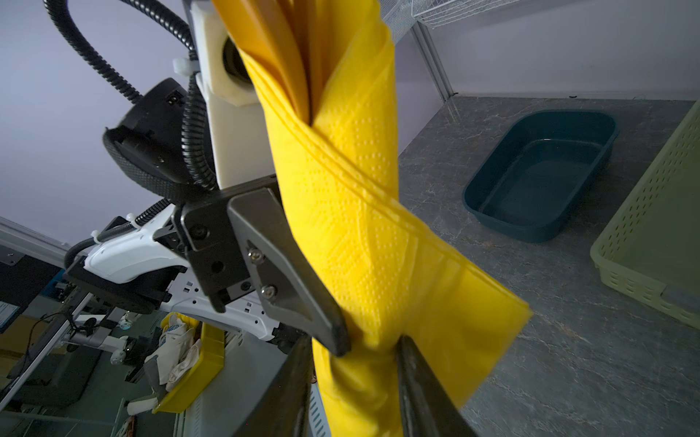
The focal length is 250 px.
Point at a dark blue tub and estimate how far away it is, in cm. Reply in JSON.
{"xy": [531, 181], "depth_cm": 48.1}
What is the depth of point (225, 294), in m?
0.146
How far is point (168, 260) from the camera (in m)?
0.320
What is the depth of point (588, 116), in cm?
42.0
